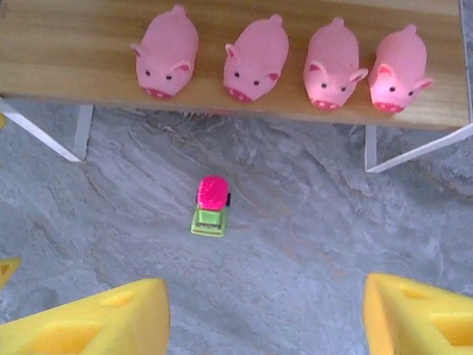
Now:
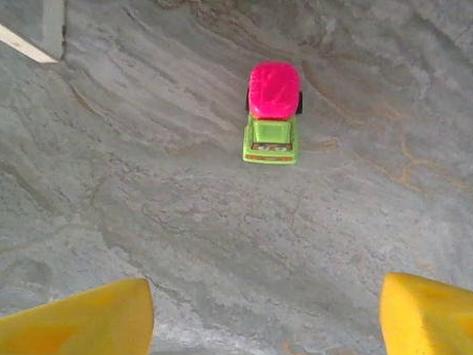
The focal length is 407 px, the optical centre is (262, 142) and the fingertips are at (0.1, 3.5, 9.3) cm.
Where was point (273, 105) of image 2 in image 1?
[211, 202]
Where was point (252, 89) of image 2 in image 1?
[200, 191]
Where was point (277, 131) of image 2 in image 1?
[213, 217]
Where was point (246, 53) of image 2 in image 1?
[200, 166]
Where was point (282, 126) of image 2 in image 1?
[215, 214]
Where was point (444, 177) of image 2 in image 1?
[314, 251]
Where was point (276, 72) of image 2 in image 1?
[214, 182]
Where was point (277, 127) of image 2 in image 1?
[212, 215]
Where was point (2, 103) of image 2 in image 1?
[42, 184]
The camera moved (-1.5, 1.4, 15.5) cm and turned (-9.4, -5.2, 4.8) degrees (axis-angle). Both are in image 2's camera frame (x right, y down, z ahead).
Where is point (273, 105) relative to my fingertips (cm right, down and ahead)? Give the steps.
Same point in image 1: (211, 202)
Lens distortion: small
With the camera's turn undone = (211, 202) rotated by (9.4, 5.2, -4.8) degrees = (251, 137)
Disparity in y = 137 − 105 = 32 px
Pixels from centre = 137 − 142 = -5 px
Depth = (focal length × move down − pixels from centre × move ahead) / disparity = (407 × 1.4 − (-5) × 15.5) / 32 = (569.8 − (-77.5)) / 32 = 647.3 / 32 = 20.2 cm
Right of the camera = (x − centre x) × depth / focal length = (273 − 262) × 20.2 / 407 = 0.5 cm
Down from the camera = (y − centre y) × depth / focal length = (105 − 142) × 20.2 / 407 = -1.8 cm
From the fingertips = (right, down, depth) − fingertips = (0.5, -1.8, 20.2) − (0.1, 3.5, 9.3) = (0.4, -5.3, 10.9) cm
Between the fingers? no
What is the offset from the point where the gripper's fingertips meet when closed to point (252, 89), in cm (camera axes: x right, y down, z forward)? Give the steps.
Same point in image 1: (200, 191)
Lens distortion: small
With the camera's turn undone = (200, 191) rotated by (9.4, 5.2, -4.8) degrees = (239, 127)
Disparity in y = 127 − 89 = 38 px
Pixels from centre = 127 − 142 = -15 px
Depth = (focal length × move down − pixels from centre × move ahead) / disparity = (407 × 1.4 − (-15) × 15.5) / 38 = (569.8 − (-232.5)) / 38 = 802.3 / 38 = 21.1 cm
Right of the camera = (x − centre x) × depth / focal length = (252 − 262) × 21.1 / 407 = -0.5 cm
Down from the camera = (y − centre y) × depth / focal length = (89 − 142) × 21.1 / 407 = -2.7 cm
From the fingertips = (right, down, depth) − fingertips = (-0.5, -2.7, 21.1) − (0.1, 3.5, 9.3) = (-0.6, -6.2, 11.8) cm
Between the fingers? no
